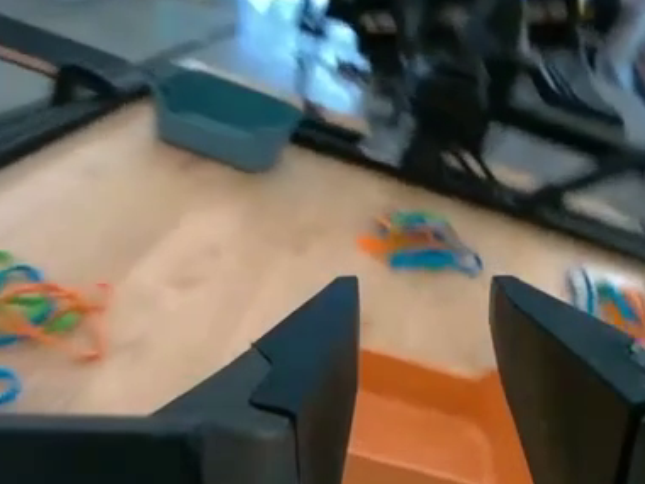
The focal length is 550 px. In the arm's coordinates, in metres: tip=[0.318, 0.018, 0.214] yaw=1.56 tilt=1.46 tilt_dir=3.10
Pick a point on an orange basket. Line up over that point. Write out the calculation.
Orange basket: pixel (420, 430)
Going straight down, the gripper lands: below the picture
Error right in the picture ~ 0.079 m
Error up in the picture ~ 0.173 m
Picture right, in the arm's axes = (cos(yaw), sin(yaw)) = (cos(1.56), sin(1.56)) = (0.011, 1.000)
Picture up, in the arm's axes = (-sin(yaw), cos(yaw)) = (-1.000, 0.011)
Move = error right * picture right + error up * picture up = 0.079 * (0.011, 1.000) + 0.173 * (-1.000, 0.011) = (-0.172, 0.081) m
Target = tip + move = (0.318, 0.018) + (-0.172, 0.081) = (0.146, 0.099) m
Length of the move = sqrt((-0.172)**2 + 0.081**2) = 0.190 m
Lined up already (within 0.02 m)? 0.190 >= 0.02, so no
